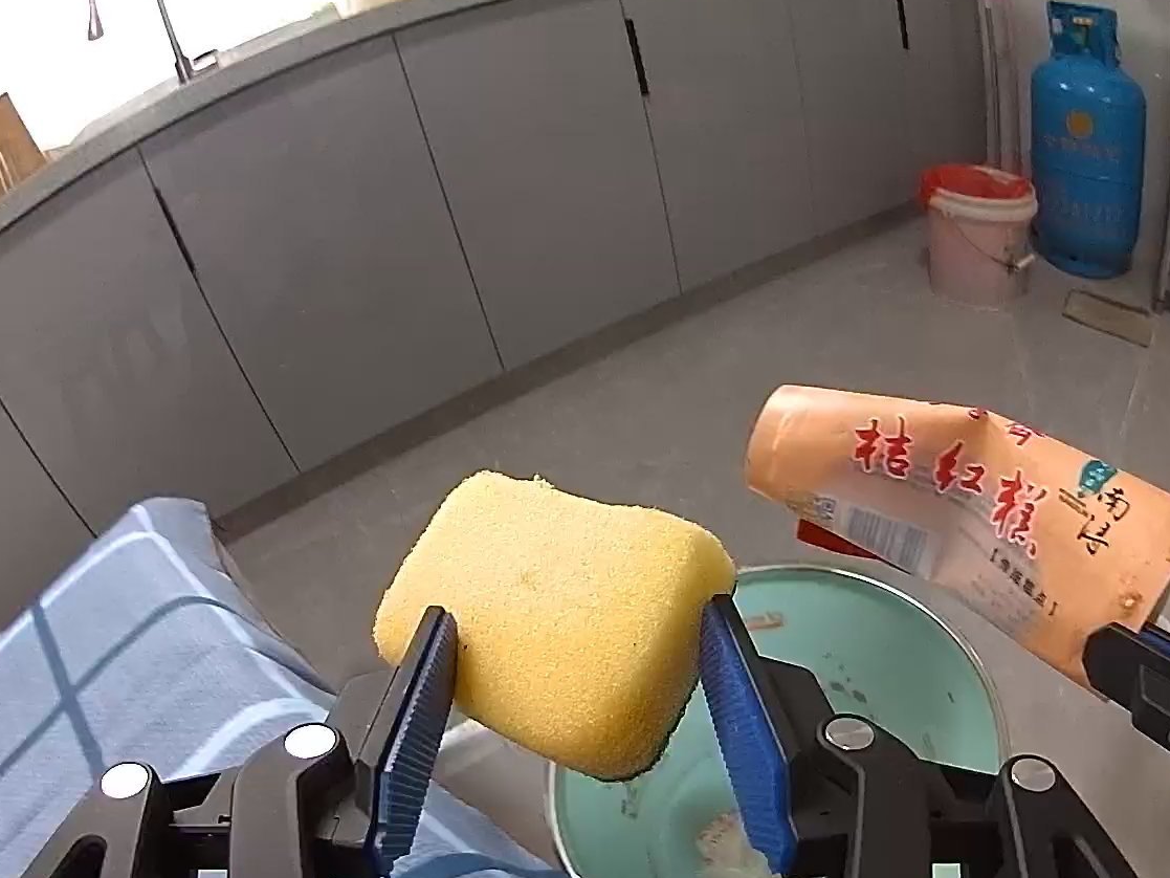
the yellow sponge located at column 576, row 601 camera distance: 11.5 cm
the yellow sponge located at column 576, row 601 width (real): 4.7 cm
